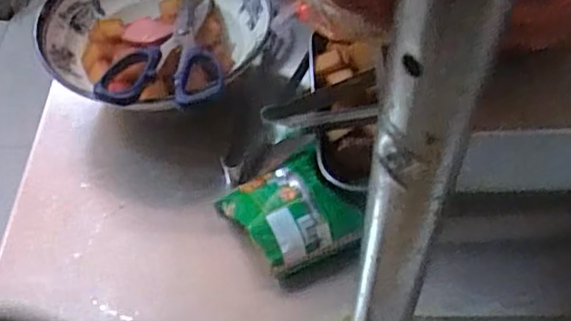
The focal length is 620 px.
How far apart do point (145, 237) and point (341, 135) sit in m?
0.177

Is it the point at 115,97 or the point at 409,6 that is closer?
the point at 409,6

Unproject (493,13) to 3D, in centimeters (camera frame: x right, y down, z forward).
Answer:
(6.2, -4.4, 18.6)

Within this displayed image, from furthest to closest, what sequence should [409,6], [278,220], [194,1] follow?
[194,1], [278,220], [409,6]

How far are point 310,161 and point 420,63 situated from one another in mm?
281

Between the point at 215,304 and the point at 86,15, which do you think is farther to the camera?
the point at 86,15

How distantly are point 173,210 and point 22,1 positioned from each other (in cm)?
165.7

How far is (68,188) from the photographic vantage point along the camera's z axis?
20.67 inches

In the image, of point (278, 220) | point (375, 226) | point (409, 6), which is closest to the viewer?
point (409, 6)

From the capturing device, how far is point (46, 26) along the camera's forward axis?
531 millimetres

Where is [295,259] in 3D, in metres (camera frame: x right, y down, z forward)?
(0.007, 0.072, 0.450)

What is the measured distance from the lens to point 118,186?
1.725 ft

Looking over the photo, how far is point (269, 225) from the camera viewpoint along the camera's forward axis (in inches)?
17.68

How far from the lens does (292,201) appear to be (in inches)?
17.98

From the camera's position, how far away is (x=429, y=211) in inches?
10.45

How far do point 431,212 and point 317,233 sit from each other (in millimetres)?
197

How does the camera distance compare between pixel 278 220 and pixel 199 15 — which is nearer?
pixel 278 220

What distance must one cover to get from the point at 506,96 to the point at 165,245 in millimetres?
318

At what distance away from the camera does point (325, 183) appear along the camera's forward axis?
1.546ft

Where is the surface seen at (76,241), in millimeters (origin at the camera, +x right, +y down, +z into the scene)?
(-164, 64, 485)

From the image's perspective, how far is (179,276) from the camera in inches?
19.04

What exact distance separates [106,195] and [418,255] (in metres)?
0.304

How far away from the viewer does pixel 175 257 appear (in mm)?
488
